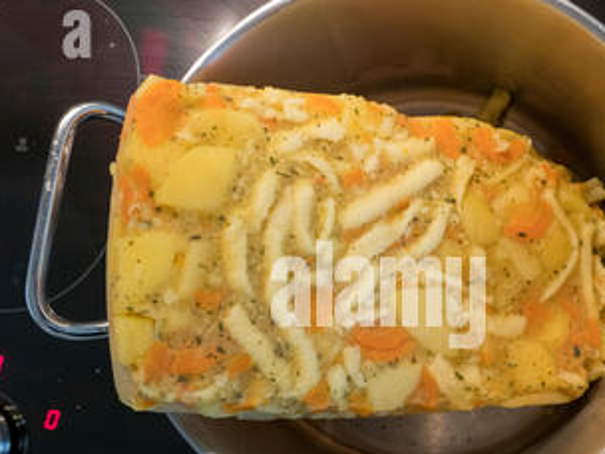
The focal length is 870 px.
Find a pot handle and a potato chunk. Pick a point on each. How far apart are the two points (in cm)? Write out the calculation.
Pot handle: pixel (50, 224), depth ≈ 33.4 cm
Potato chunk: pixel (200, 180), depth ≈ 32.4 cm
Offset in the image plane ≈ 6.2 cm
Depth offset = 33.4 − 32.4 = 1.0 cm
Distance = √(offset in the image plane² + depth offset²) = √(6.2² + 1.0²) = 6.3 cm
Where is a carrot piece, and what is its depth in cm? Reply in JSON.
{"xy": [160, 112], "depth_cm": 32.5}
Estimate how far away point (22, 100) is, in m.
0.420
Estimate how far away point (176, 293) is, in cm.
32.5
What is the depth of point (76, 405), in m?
0.404
